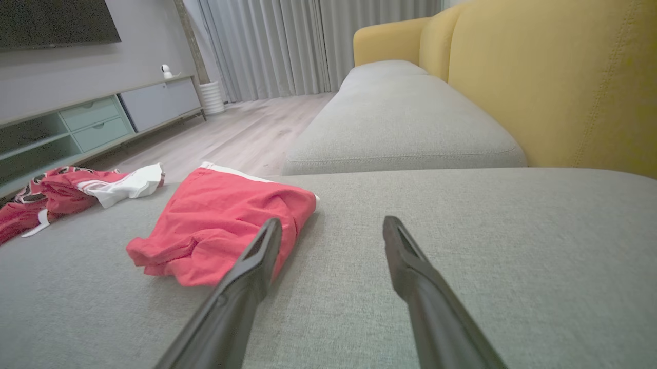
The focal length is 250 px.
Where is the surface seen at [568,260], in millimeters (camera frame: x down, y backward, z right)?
(46, -202, 198)

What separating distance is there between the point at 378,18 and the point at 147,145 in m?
2.91

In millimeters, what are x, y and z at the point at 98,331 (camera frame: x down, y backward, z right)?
(107, -204, -194)

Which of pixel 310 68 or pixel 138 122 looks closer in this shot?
pixel 138 122

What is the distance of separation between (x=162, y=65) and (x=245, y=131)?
121.5cm

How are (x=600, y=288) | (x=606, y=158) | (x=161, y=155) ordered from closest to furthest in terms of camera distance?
(x=600, y=288), (x=606, y=158), (x=161, y=155)

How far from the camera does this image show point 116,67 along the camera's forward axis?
2.19 meters

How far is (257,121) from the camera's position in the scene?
2.50m

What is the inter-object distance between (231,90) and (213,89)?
0.81 m

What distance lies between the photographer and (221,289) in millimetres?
71

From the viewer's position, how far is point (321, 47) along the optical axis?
324.6 cm

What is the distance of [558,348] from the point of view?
14.9 centimetres

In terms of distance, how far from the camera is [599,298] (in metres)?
0.17

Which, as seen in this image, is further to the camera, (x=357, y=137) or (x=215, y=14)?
(x=215, y=14)

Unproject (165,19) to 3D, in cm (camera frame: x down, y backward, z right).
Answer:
(-203.7, -267.2, -178.9)

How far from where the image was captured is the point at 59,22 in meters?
1.68

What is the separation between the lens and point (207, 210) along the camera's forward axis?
24.7 cm

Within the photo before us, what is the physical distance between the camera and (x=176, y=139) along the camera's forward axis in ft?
7.79

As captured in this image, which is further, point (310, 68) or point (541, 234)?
point (310, 68)

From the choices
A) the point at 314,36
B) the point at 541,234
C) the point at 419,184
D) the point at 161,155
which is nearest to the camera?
the point at 541,234

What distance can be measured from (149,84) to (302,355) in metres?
2.75

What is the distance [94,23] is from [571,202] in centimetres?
308.4

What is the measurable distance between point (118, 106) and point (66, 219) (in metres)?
2.07
